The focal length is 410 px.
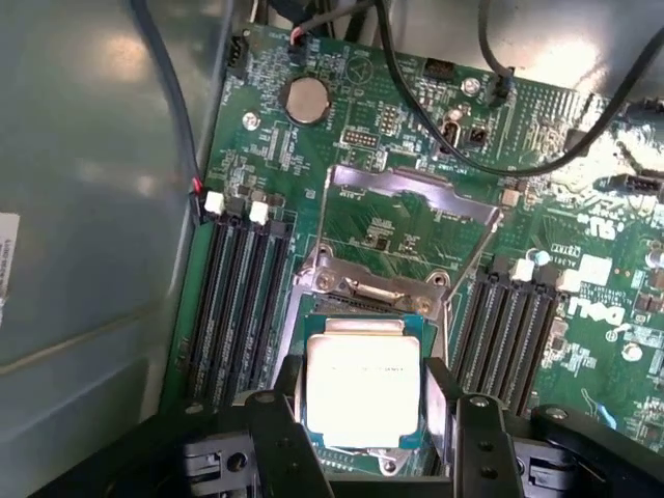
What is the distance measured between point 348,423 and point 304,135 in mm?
126

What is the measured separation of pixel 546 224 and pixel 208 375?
0.570ft

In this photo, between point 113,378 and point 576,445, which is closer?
point 576,445

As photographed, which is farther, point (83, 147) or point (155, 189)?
point (155, 189)

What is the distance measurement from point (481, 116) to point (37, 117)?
16.5 cm

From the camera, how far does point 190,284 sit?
200 mm

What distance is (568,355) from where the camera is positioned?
18.8cm

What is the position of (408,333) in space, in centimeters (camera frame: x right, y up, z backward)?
(2.8, -2.9, -14.8)

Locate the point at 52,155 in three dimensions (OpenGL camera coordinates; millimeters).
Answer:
(-71, 25, -103)

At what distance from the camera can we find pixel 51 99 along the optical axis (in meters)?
0.098

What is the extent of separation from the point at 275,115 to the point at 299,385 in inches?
4.87

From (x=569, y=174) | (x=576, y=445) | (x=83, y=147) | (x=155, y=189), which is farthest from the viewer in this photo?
(x=569, y=174)

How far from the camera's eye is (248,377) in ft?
0.658

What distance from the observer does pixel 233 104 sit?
0.630ft

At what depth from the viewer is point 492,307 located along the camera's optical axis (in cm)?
18.6

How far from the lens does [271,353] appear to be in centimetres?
19.9

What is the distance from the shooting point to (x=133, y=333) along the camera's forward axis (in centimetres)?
16.9

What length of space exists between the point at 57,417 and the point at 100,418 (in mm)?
31

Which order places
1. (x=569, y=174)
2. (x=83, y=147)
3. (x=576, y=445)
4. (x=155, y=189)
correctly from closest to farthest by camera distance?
(x=576, y=445) < (x=83, y=147) < (x=155, y=189) < (x=569, y=174)

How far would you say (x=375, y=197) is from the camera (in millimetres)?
190

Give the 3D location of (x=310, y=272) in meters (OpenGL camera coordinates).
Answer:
(-0.010, -0.009, -0.191)

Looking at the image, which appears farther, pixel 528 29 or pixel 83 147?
pixel 528 29

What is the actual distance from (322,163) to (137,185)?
3.20 inches
